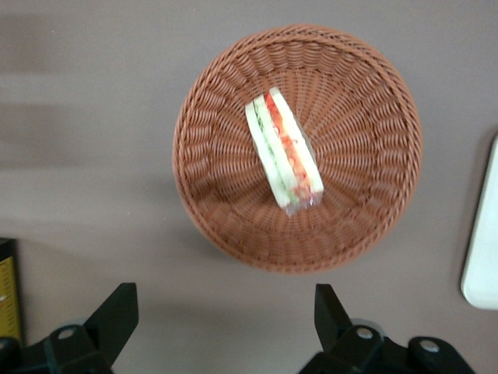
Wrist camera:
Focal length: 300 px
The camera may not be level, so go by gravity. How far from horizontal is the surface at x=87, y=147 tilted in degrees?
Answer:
0
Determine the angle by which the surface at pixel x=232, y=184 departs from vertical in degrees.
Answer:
85
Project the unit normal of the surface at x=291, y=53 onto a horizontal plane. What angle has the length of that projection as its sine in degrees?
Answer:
62
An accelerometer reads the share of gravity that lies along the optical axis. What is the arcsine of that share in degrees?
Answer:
78
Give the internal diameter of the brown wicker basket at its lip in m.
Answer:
0.273
